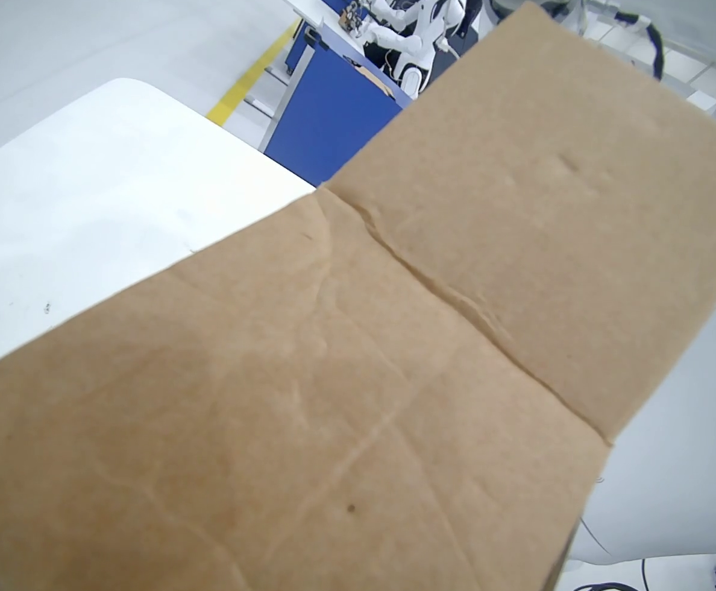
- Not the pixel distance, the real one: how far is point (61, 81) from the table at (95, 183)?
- The actual distance between point (61, 81) and the table at (95, 183) is close to 161.3 cm.
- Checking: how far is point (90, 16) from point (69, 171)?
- The vector from point (90, 16) to point (69, 171) has a length of 231.0 cm.
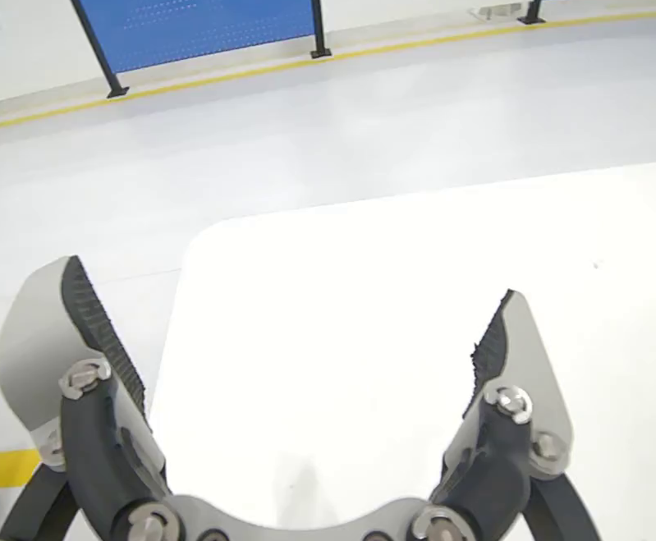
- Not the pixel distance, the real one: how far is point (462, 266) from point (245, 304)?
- The actual distance between point (462, 266) and point (245, 304) is close to 20.9 cm.
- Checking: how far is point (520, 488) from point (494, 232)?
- The vector from point (520, 488) to point (494, 232) has a length of 36.8 cm.
